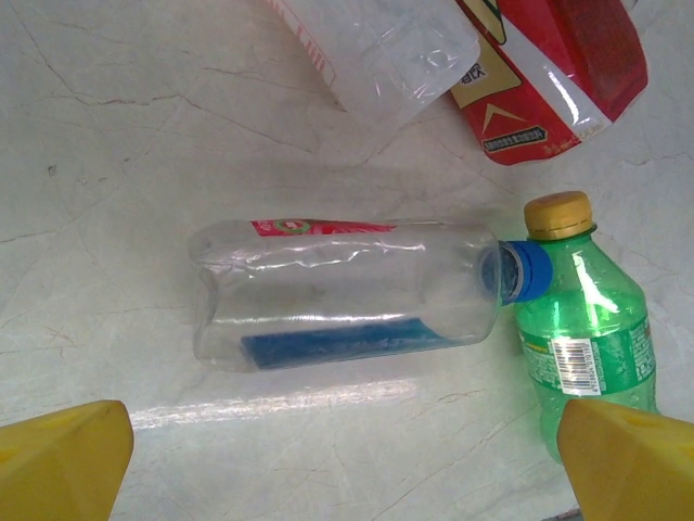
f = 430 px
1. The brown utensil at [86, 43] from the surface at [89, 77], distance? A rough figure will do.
Not found.
